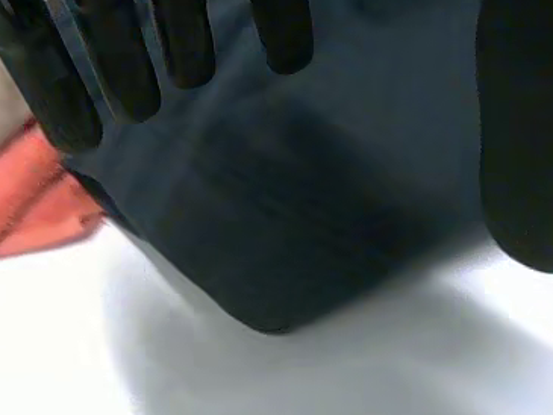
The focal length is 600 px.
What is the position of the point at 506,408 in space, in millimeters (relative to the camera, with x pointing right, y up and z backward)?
(52, -45, -135)

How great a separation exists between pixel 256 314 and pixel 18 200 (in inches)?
6.53

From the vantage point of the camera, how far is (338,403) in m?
0.15

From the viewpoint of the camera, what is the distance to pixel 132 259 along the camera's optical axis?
0.23m

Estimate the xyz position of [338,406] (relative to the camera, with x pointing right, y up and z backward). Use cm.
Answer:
(1.6, -5.1, -15.3)

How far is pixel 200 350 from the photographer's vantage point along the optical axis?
18.6cm

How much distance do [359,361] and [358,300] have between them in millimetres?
20

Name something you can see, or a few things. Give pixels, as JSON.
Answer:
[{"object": "shorts", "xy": [284, 214]}]

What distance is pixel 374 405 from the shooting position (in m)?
0.15

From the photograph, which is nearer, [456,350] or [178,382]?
[456,350]

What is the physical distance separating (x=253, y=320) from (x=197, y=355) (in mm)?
22

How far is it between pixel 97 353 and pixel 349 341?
3.67 inches

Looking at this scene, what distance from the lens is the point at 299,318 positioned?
6.92 inches

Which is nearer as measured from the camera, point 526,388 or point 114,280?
point 526,388

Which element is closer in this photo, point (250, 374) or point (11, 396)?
point (250, 374)

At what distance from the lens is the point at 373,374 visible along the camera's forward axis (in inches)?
6.10

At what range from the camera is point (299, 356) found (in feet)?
0.55

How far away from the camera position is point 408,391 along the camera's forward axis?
0.15m
